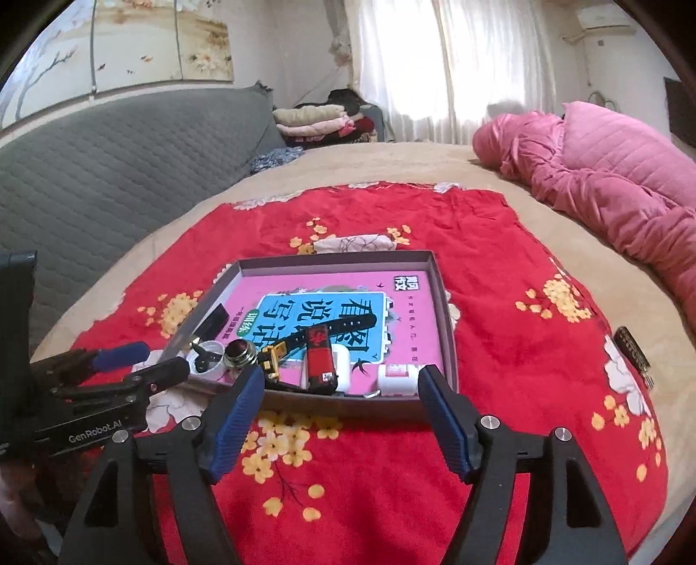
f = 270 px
Looking at the spot at (x=489, y=299) and the spot at (x=315, y=459), what sits nearer the lens is the spot at (x=315, y=459).
Given the spot at (x=442, y=490) and the spot at (x=279, y=298), the farther one from the lens is the spot at (x=279, y=298).
From the camera's viewpoint, the farther of the spot at (x=395, y=84) and the spot at (x=266, y=440) is the spot at (x=395, y=84).
From the viewpoint of this photo, the spot at (x=355, y=401) is 0.191 meters away.
